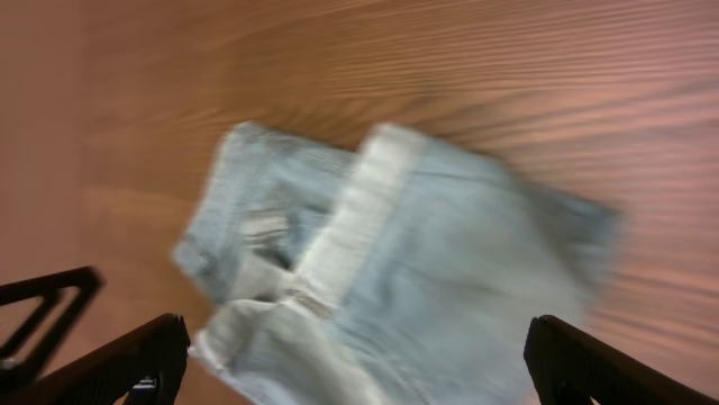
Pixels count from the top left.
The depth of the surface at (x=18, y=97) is 64.8cm.
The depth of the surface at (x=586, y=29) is 25.6cm.
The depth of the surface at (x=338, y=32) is 36.6cm.
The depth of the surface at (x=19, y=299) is 20.2cm.
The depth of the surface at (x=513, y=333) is 25.0cm.
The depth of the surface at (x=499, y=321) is 25.3cm.
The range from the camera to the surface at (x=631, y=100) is 24.4cm.
